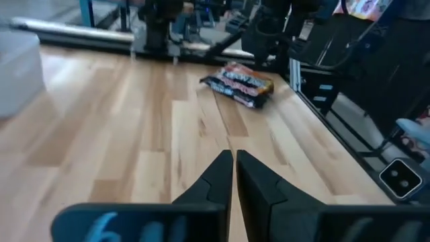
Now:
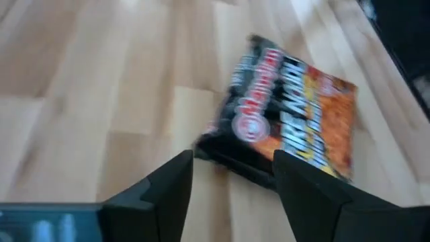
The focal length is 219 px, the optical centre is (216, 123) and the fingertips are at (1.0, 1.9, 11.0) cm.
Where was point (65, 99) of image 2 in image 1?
[72, 165]
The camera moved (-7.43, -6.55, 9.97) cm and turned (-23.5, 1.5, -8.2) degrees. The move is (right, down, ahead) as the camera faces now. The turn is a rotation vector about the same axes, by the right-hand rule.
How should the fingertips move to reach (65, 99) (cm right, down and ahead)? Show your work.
In image 1: (72, 165)
Lens distortion: small
Corrected for the turn = (72, 165) rotated by (23.5, -1.5, 8.2) degrees = (62, 51)
Parallax in y = 51 − 99 = -48 px
Pixels from centre = 51 − 123 = -72 px
Depth = (focal length × move down − pixels from centre × move ahead) / parallax = (219 × (-6.55) − (-72) × 9.97) / (-48) = (-1434.45 − (-717.84)) / (-48) = -716.61 / (-48) = 14.9 cm
Right of the camera = (x − centre x) × depth / focal length = (65 − 216) × 14.9 / 219 = -10.3 cm
Down from the camera = (y − centre y) × depth / focal length = (99 − 123) × 14.9 / 219 = -1.6 cm
From the fingertips = (right, down, depth) − fingertips = (-10.3, -1.6, 14.9) − (1.0, 1.9, 11.0) = (-11.3, -3.5, 3.9) cm
Between the fingers? no
